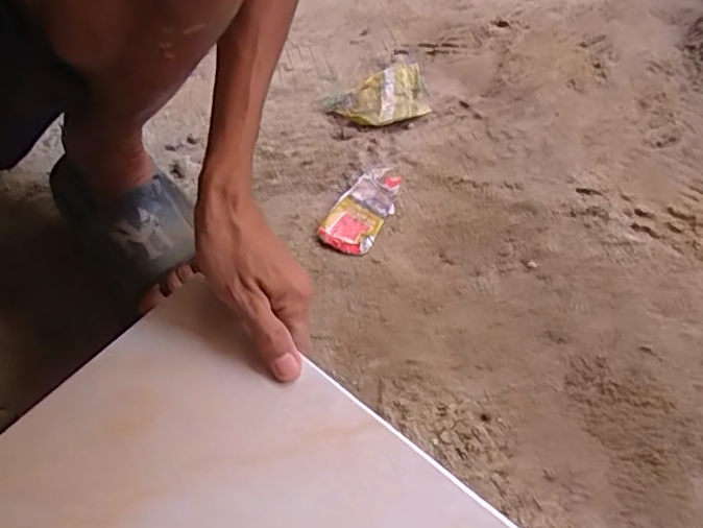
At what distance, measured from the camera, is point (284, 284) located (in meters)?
0.448

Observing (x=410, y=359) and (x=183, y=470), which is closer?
(x=183, y=470)

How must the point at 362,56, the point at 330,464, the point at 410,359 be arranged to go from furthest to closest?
1. the point at 362,56
2. the point at 410,359
3. the point at 330,464

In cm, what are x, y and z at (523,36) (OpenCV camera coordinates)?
(22.5, -29.8, 80.9)

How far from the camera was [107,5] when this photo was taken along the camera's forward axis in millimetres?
294

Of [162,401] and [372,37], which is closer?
[162,401]

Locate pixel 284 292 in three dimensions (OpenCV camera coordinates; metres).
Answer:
(-0.049, 0.021, 0.449)

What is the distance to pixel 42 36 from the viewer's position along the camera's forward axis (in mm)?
356

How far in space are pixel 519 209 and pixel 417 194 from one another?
106 mm

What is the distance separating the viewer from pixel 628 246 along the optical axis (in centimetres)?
58.2

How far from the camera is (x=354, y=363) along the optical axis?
21.23 inches

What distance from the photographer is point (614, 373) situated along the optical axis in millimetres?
505

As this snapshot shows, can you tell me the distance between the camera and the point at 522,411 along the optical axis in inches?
19.60

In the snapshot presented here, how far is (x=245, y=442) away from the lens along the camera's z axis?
1.379 ft

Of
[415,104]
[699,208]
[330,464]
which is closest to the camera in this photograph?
[330,464]

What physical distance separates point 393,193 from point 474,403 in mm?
239

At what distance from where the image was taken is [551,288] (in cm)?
56.5

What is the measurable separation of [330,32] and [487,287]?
0.497 meters

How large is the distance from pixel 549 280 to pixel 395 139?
0.799 ft

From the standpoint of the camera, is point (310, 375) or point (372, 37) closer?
point (310, 375)

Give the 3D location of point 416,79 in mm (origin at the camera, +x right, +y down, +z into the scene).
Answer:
(80, -225, 756)

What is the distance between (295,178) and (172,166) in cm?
15.3

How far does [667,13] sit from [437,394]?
2.334ft
